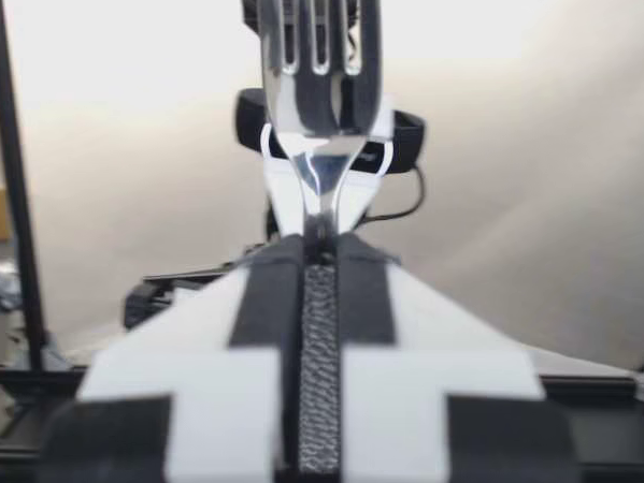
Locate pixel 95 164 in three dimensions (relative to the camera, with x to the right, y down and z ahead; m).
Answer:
(-0.257, -0.087, 0.776)

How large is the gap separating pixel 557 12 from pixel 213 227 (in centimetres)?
48.5

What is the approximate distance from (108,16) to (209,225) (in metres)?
0.261

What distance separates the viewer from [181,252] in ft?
2.753

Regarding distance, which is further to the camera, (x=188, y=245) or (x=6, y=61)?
(x=188, y=245)

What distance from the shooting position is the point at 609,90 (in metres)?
0.853

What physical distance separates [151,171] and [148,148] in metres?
0.027

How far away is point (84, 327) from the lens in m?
0.830

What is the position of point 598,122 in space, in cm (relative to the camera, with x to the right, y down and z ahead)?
(34.6, -14.9, 86.6)

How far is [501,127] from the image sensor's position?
867 mm

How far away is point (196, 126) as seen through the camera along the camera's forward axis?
0.793 metres

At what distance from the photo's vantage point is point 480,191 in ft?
2.943

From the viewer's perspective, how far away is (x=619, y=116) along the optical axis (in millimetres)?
862

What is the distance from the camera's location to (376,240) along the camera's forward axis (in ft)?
3.016

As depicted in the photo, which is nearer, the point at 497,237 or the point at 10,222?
the point at 10,222

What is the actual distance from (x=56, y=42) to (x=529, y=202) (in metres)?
0.601

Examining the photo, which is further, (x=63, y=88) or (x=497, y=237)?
(x=497, y=237)
